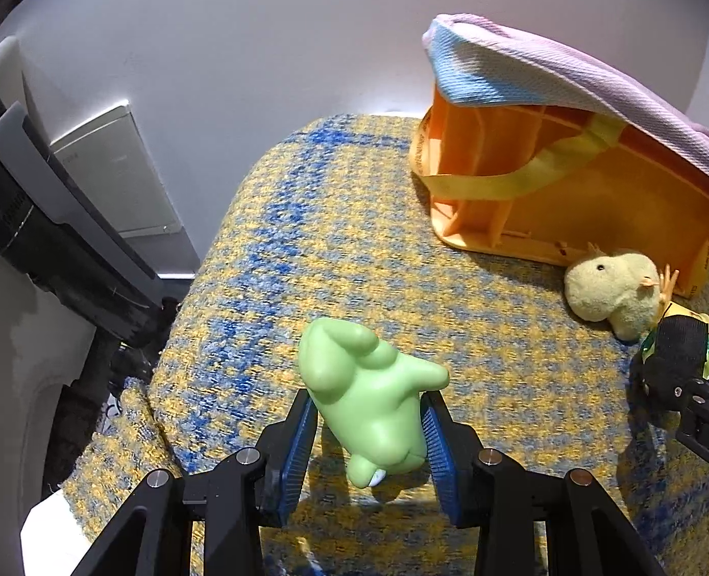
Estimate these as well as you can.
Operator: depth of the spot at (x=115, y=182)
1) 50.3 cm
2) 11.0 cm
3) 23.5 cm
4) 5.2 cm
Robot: 1
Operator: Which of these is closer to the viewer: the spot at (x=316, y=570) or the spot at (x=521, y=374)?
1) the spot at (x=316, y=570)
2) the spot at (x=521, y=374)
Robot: 1
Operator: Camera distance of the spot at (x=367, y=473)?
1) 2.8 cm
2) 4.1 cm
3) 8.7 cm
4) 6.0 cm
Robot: 3
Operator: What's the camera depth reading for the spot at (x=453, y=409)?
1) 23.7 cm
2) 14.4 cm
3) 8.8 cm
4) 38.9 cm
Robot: 2
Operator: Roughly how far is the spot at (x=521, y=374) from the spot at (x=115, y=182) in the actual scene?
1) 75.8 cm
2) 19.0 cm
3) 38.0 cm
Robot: 1
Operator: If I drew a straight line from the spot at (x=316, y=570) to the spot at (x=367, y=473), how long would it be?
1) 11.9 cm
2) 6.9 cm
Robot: 2
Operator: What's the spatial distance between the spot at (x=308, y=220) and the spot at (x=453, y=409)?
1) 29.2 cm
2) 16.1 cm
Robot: 2
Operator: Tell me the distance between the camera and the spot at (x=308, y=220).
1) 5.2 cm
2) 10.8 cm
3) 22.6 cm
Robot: 3
